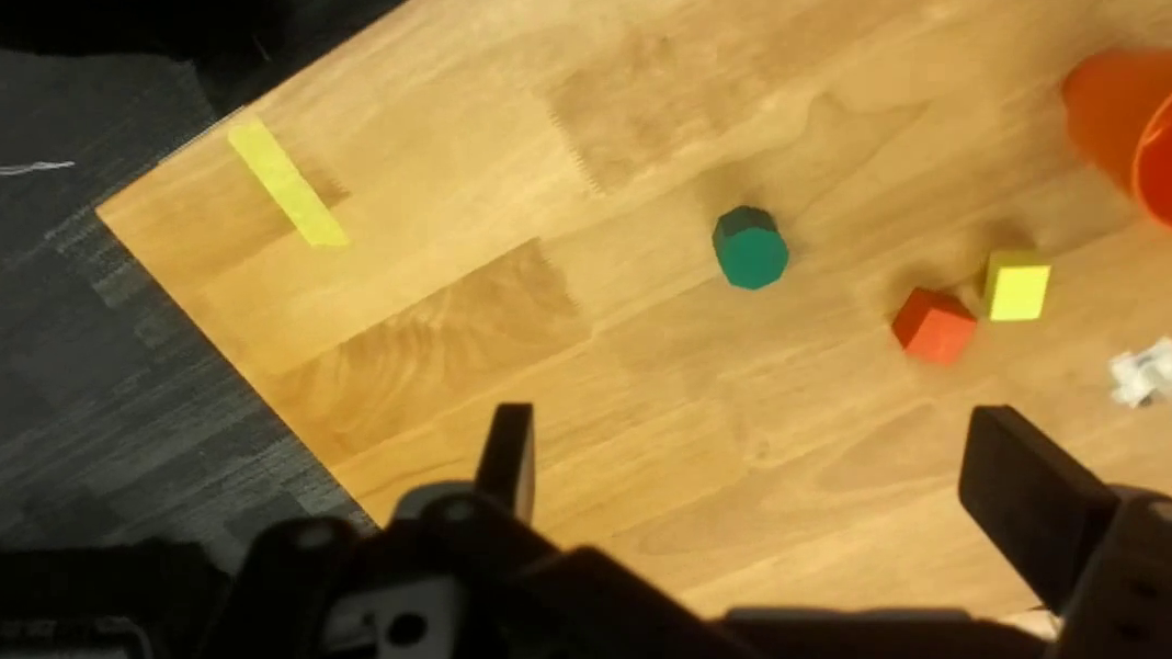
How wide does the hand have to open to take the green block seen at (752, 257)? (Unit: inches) 1.5 inches.
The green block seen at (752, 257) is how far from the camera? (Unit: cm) 45.2 centimeters.
